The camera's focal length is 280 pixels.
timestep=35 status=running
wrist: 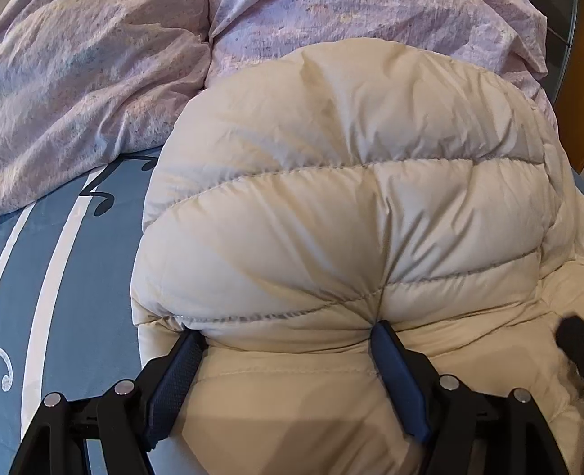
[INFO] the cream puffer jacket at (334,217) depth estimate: 3.5 inches
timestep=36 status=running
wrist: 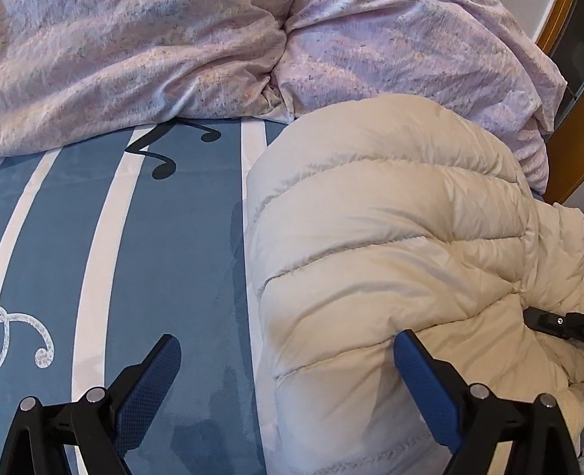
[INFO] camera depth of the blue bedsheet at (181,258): 8.0 inches
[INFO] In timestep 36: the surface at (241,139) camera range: 11.8 inches
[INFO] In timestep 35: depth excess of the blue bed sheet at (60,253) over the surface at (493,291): 4.1 inches
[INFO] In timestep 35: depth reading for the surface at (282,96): 3.5 inches
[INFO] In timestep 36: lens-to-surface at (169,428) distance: 5.0 inches
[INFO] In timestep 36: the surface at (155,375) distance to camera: 3.2 inches
